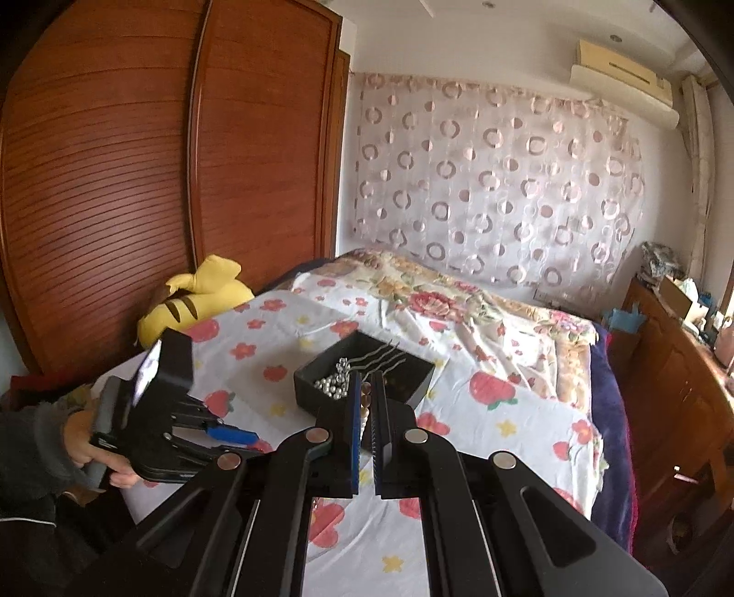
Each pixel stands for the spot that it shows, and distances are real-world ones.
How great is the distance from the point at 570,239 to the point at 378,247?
1553mm

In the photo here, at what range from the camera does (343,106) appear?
1828 mm

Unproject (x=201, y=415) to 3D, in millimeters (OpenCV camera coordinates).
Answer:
(-175, 112, 248)

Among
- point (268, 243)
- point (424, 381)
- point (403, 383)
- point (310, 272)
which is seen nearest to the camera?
point (424, 381)

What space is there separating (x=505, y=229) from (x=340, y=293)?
1.378m

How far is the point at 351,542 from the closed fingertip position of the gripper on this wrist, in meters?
0.190

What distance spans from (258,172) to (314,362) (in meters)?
0.939

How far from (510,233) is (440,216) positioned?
1.783 ft

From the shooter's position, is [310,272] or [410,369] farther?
[310,272]

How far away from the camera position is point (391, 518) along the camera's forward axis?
22.1 cm

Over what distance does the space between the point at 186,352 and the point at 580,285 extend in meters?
2.217

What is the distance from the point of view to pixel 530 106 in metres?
1.307

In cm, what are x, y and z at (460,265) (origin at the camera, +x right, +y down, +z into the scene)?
(72.7, -34.4, 207.5)

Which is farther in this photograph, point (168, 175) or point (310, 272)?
point (310, 272)

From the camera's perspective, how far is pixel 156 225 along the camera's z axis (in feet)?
2.289

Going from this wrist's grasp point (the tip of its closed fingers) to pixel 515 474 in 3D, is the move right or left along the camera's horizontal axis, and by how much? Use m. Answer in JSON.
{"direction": "right", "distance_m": 0.039}

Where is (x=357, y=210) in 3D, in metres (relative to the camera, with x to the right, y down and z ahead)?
(-0.074, -0.847, 2.313)

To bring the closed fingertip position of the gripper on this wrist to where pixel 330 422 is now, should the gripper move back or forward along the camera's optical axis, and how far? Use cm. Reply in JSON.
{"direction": "back", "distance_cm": 4.2}

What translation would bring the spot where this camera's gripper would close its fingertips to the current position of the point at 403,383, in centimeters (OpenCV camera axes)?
(4.7, 5.9, 22.9)

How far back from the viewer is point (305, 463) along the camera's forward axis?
0.222 feet

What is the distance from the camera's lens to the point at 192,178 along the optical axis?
71.9cm

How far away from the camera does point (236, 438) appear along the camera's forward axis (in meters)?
0.262

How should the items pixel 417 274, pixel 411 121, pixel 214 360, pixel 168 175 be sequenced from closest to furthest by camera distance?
pixel 214 360 → pixel 168 175 → pixel 417 274 → pixel 411 121

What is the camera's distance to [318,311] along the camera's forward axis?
21.96 inches

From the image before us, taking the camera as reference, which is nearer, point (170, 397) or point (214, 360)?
point (170, 397)

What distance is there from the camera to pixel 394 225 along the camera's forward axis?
2.213m

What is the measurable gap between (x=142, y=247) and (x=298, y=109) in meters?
0.854
